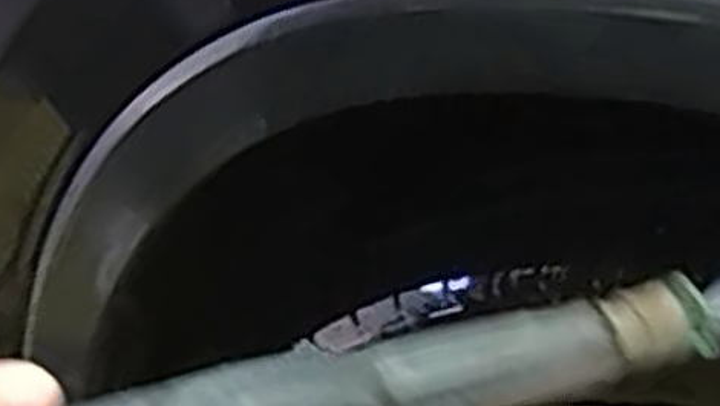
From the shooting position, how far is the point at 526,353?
0.380 meters

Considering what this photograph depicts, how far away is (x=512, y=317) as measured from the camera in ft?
1.285

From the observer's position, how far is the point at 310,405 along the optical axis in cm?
33.6

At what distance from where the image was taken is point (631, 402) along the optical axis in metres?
0.583

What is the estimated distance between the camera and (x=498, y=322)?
38.8cm

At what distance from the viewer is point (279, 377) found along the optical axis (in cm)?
34.1

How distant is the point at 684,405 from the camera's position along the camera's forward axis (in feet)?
1.897

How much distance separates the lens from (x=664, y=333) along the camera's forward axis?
0.408 m

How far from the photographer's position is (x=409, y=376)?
1.196 feet

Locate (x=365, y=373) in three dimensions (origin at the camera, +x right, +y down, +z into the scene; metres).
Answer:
(0.002, 0.052, 0.357)

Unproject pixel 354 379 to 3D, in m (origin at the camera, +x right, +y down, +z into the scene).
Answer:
(-0.002, 0.053, 0.352)
